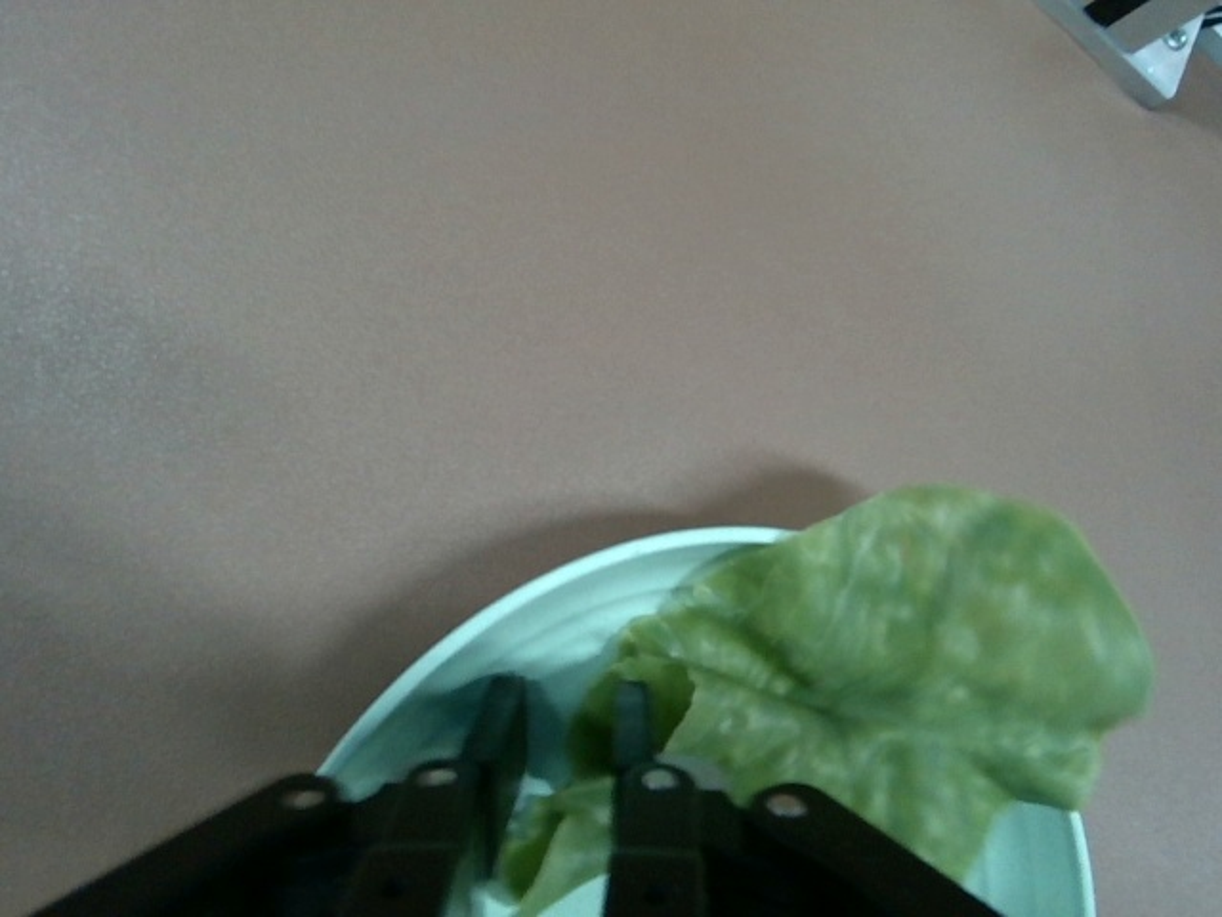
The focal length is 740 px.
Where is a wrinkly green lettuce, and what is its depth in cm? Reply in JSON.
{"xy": [927, 658], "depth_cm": 15.2}
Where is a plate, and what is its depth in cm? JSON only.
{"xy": [548, 631], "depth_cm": 15.1}
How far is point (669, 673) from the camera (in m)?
0.149
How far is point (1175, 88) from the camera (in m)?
0.237
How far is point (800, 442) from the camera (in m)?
0.190
